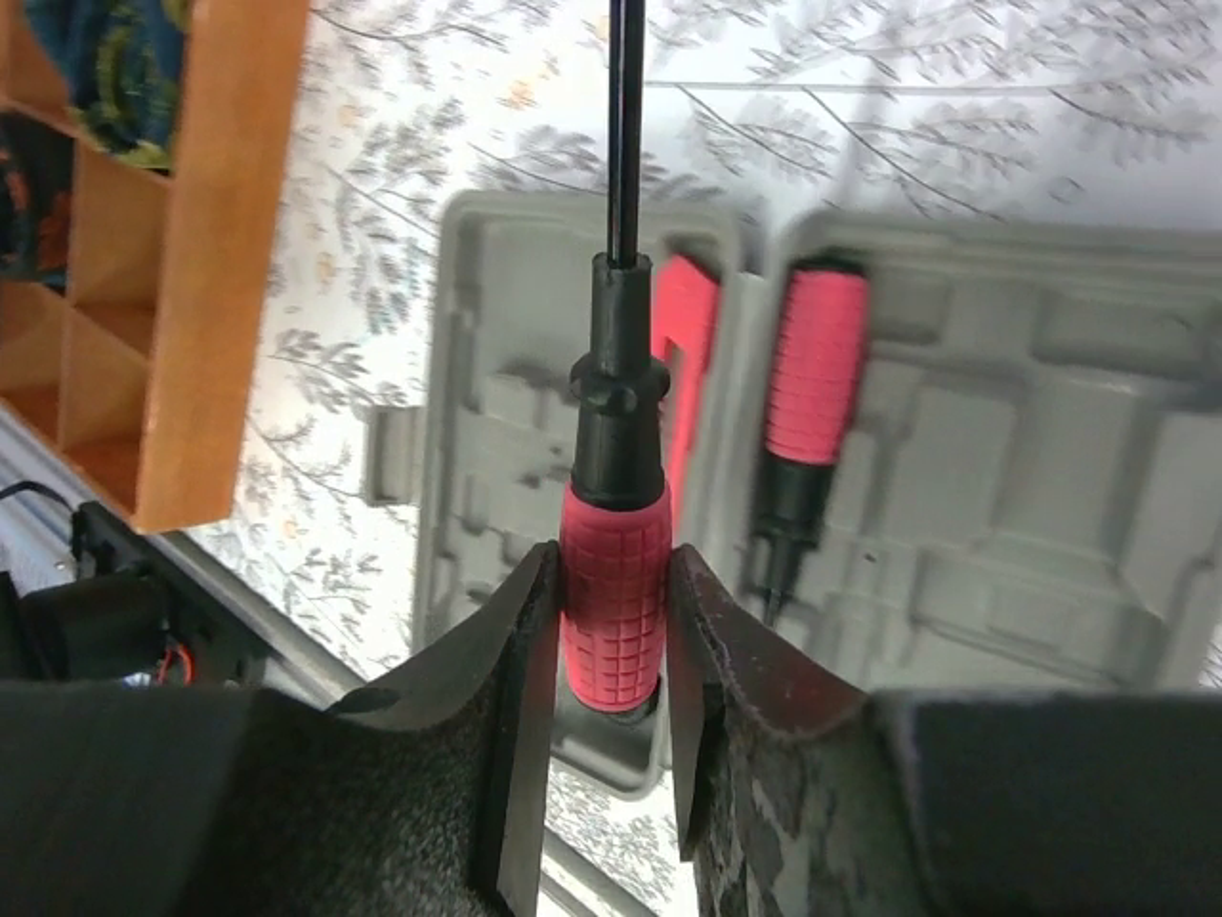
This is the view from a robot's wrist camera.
[request] To grasp the ribbed pink handle at column 821, row 344, what opening width is needed? In cm, please. Round it. Answer in JSON.
[reply] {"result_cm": 2}
[request] Longest visible extent of the ribbed pink handle at column 821, row 344? In cm, please. Round it. Answer in JSON.
[reply] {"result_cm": 5}
[request] If I'm looking through this camera, how far away is the ribbed pink handle at column 821, row 344? In cm, please. Round it. Answer in JSON.
[reply] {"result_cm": 21}
[request] How much distance separates the camera from the dark patterned cloth at column 35, row 153? In cm, please. Round it. Answer in JSON.
[reply] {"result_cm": 35}
